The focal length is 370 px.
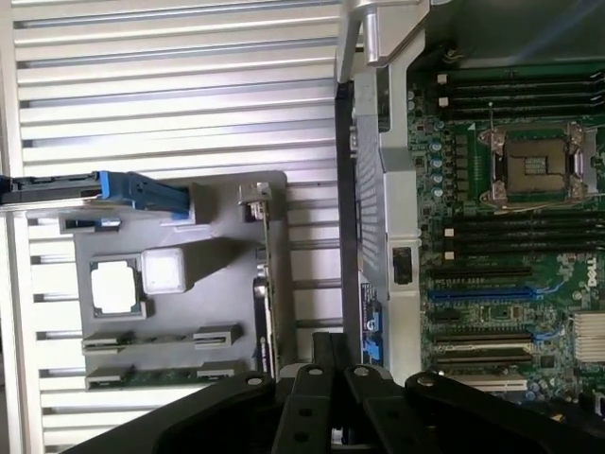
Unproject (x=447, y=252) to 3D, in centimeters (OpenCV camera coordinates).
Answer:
(13.0, 1.8, 33.1)

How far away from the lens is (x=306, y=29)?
1.211 feet

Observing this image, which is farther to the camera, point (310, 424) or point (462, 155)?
point (462, 155)

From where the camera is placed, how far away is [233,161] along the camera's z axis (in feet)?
1.233

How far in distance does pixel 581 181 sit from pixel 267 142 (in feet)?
0.965

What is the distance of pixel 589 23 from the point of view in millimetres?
270

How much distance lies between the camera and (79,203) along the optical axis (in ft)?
0.737

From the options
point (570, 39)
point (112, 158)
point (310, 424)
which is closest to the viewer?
point (310, 424)

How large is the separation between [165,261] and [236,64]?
23.7 centimetres

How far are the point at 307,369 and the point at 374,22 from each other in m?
0.182

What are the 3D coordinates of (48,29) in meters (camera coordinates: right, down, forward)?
(-0.261, -0.208, 0.379)

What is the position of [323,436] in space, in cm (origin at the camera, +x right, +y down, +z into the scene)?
(0.4, 4.2, 7.5)

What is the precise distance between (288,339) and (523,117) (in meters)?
0.304

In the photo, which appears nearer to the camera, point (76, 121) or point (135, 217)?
point (135, 217)

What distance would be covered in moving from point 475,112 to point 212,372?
0.345 metres

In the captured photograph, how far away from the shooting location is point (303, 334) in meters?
0.376

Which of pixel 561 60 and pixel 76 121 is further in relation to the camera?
pixel 76 121

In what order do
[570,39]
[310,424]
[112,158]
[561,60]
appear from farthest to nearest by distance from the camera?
[112,158], [561,60], [570,39], [310,424]

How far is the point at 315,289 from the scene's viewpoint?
37.4cm

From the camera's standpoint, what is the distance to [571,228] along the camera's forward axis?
1.107 ft

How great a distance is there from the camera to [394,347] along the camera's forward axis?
199 mm

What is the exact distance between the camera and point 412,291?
19.8 cm

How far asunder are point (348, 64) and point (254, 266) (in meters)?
0.198
